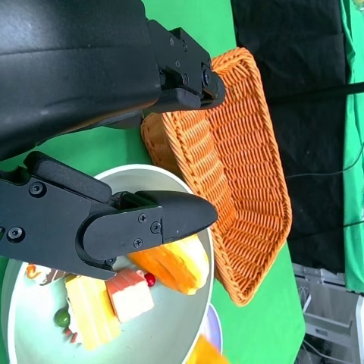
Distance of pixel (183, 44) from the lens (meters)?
It's roughly 0.13 m from the lens.
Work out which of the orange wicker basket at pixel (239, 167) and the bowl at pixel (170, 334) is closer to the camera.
That would be the bowl.
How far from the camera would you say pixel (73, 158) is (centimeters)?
Depth: 30 cm.
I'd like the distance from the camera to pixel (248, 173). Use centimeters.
It's roughly 46 cm from the lens.
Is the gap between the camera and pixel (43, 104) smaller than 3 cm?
no
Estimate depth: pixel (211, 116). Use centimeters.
It's roughly 44 cm from the lens.
